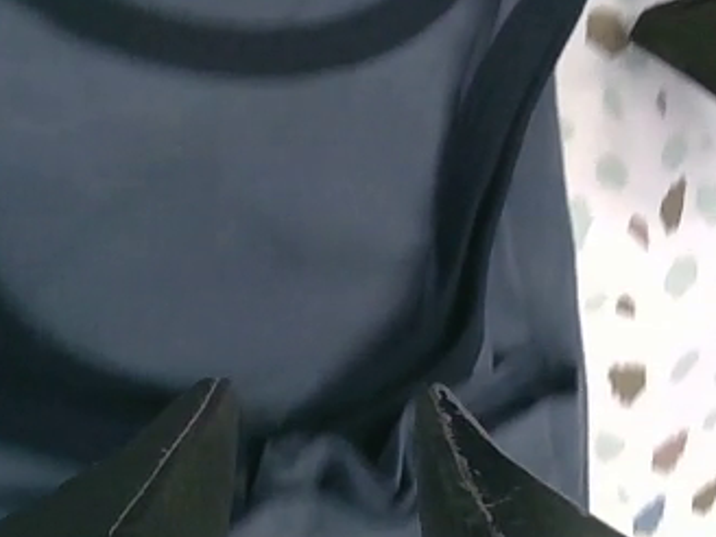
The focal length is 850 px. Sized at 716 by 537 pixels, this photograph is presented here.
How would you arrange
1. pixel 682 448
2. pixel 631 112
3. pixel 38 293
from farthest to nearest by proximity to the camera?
pixel 682 448 > pixel 631 112 > pixel 38 293

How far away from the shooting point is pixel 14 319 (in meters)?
0.215

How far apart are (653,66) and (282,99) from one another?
5.86 inches

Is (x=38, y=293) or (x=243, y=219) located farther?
(x=243, y=219)

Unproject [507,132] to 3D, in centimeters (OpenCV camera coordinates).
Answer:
(4.7, -4.2, 26.4)

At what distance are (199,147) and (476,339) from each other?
10.6cm

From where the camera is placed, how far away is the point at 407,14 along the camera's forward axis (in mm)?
260

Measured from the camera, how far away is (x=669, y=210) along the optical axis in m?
0.320

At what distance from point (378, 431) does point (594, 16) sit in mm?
163

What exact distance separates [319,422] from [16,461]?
3.29 inches

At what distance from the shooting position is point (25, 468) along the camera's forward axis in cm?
21.7

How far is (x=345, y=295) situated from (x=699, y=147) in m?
0.160

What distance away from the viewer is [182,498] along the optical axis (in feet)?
0.332

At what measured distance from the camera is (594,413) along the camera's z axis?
0.311 metres

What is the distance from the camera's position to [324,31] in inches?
9.77

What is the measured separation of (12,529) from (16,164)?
0.489ft

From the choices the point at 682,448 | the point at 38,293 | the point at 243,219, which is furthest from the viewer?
the point at 682,448

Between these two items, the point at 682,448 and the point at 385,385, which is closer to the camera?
the point at 385,385

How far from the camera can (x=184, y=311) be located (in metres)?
0.237

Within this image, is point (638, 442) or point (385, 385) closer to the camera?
point (385, 385)

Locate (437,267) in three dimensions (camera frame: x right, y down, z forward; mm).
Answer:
(25, 0, 269)

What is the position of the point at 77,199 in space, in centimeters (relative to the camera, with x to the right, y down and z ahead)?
(-7.3, -1.8, 22.2)

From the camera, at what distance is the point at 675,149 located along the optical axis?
320mm
